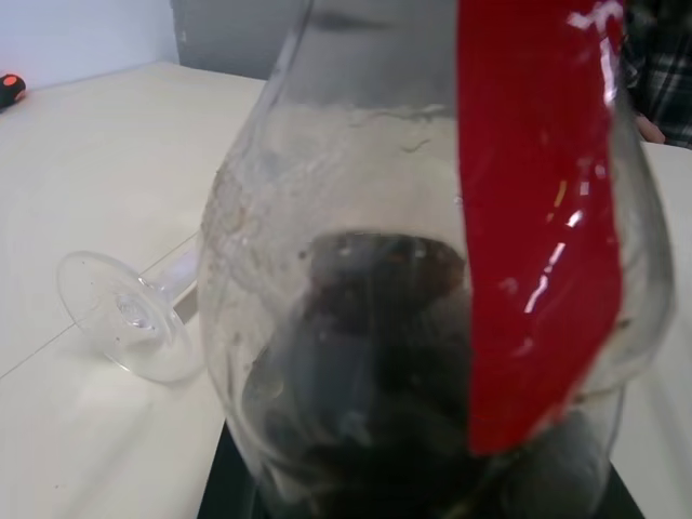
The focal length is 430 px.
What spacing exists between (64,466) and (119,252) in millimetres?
148

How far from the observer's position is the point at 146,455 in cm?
16.4

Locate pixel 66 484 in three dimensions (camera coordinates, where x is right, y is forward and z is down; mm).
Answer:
(-101, 153, 80)

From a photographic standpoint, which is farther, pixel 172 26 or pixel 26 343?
pixel 172 26

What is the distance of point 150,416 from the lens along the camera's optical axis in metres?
0.178

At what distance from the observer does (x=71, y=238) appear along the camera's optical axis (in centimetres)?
28.4

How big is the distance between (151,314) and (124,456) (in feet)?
0.181

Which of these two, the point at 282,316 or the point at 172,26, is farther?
the point at 172,26

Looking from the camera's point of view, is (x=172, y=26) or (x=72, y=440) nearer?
(x=72, y=440)

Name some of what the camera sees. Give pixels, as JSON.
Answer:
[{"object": "red label strip", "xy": [535, 216]}, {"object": "dark drink", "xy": [367, 431]}]

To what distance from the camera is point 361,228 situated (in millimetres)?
191

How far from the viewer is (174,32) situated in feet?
2.378

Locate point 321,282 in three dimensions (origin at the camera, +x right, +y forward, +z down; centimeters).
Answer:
(-0.9, 16.2, 0.7)

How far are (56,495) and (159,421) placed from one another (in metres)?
0.040

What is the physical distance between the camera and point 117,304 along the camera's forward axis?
7.33 inches

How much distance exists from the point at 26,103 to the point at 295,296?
21.81 inches

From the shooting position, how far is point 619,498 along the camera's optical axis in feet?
0.206

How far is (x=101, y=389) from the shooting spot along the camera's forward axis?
0.188 m
